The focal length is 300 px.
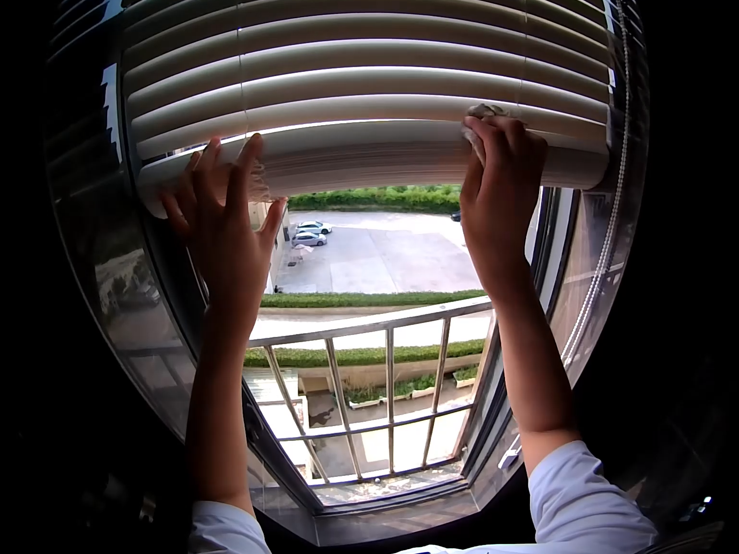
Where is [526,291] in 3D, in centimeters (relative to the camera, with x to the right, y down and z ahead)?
(15.8, 1.5, 26.7)

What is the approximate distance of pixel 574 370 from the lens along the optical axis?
0.42 m

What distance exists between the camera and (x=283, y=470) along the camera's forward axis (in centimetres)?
64.3

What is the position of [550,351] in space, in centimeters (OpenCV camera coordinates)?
(20.8, 8.7, 28.7)

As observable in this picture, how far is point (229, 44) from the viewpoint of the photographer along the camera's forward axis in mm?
191

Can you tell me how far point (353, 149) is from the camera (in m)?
0.27

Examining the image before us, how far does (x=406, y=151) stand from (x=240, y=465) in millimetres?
426

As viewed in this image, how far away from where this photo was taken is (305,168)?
280mm

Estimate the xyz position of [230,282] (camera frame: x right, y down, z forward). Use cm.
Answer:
(-13.3, 0.6, 26.1)

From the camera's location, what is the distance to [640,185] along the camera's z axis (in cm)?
24.6

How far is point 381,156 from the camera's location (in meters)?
0.28

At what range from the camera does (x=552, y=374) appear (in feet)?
0.94

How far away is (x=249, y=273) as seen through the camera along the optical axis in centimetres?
26.9
